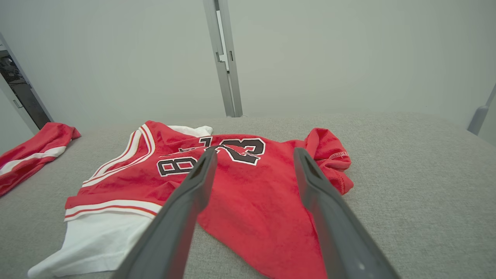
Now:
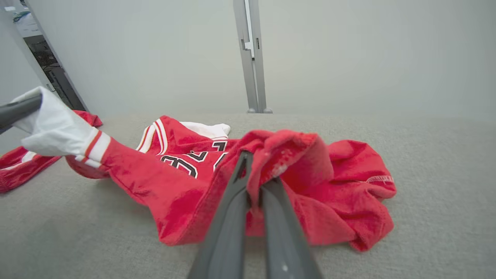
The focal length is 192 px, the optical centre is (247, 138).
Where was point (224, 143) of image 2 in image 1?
[209, 138]
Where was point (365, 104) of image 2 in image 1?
[329, 107]
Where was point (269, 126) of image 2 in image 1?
[247, 126]
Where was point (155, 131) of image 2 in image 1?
[141, 135]
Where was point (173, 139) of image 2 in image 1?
[161, 140]
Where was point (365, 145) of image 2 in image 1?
[326, 131]
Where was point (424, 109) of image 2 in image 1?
[378, 108]
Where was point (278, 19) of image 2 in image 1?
[248, 34]
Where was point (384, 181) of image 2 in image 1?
[342, 156]
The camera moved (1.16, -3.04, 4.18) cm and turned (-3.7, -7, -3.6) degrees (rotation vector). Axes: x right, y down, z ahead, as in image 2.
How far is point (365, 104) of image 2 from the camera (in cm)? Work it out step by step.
Same point in image 1: (329, 107)
Lens distortion: small
With the camera's turn undone = (329, 107) rotated by (3.7, 7, 3.6) degrees = (362, 98)
Disparity in y = 98 - 104 = -6 px, too small to triangulate
Depth ≈ 67.2 cm
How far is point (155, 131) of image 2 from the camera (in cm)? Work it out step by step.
Same point in image 1: (141, 135)
Lens distortion: small
With the camera's turn undone = (141, 135) rotated by (3.7, 7, 3.6) degrees = (170, 117)
Disparity in x = 170 - 155 = 15 px
Pixels from centre = 170 - 247 = -77 px
Depth = (focal length · move right - pixels from centre · move ahead) / disparity = (192 · 1.16 - (-77) · 4.18) / 15 = (222.72 - (-321.86)) / 15 = 544.58 / 15 = 36.3 cm
